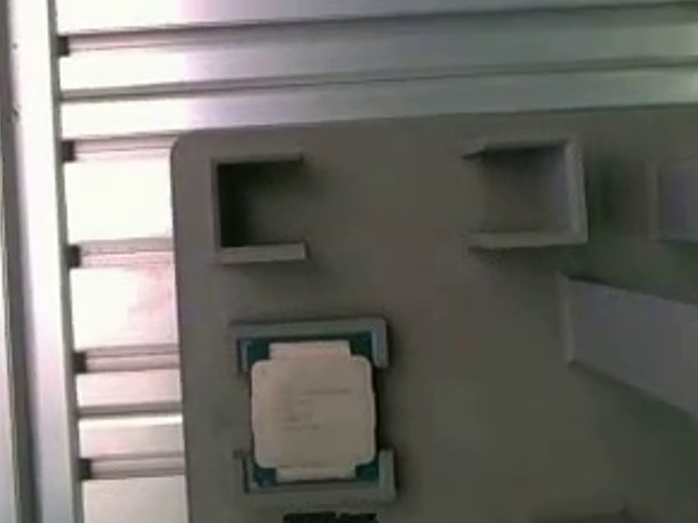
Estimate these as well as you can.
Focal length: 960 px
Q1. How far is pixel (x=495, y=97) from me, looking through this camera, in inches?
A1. about 14.3 inches

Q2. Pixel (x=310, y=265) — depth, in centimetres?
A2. about 35.4 centimetres

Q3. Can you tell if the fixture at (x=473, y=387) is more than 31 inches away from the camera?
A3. no

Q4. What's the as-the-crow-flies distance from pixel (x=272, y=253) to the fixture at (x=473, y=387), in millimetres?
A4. about 98 millimetres

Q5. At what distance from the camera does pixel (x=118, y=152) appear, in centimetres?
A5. about 35.5 centimetres

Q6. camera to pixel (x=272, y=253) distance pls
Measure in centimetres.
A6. about 31.4 centimetres

